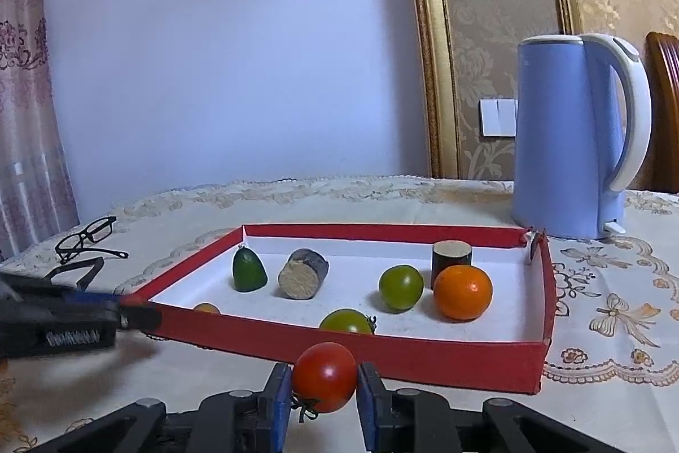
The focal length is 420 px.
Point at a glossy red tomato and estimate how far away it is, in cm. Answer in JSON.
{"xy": [323, 376], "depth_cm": 13.2}
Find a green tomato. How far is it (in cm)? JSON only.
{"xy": [401, 284], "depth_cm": 31.3}
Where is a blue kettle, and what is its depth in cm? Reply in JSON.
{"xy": [577, 165], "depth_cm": 38.9}
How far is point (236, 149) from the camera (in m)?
1.150
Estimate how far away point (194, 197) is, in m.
0.862
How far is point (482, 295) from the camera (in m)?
0.283
